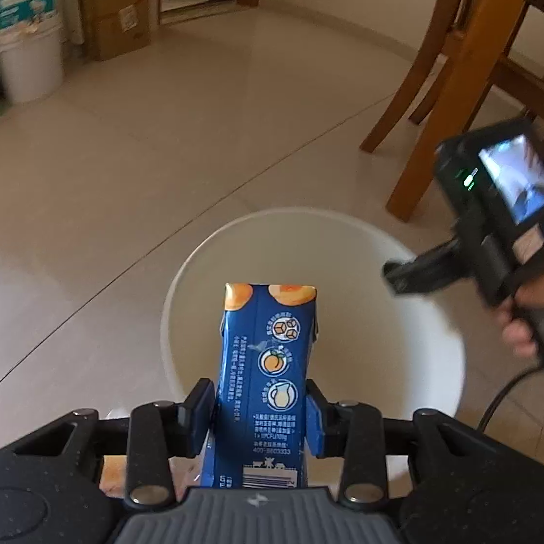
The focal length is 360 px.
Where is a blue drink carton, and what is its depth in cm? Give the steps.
Position in the image: (257, 434)
Edges: (218, 383), (305, 389)
Apparent span = √((305 - 218)² + (389 - 383)²) = 87 px
True span ≈ 3.0 cm
Distance from the camera = focal length × true span / apparent span = 360 × 3.0 / 87 = 12.4 cm
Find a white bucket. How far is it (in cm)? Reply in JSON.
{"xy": [29, 55], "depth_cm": 73.6}
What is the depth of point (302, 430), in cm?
11.9
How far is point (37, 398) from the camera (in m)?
0.45
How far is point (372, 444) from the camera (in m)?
0.08
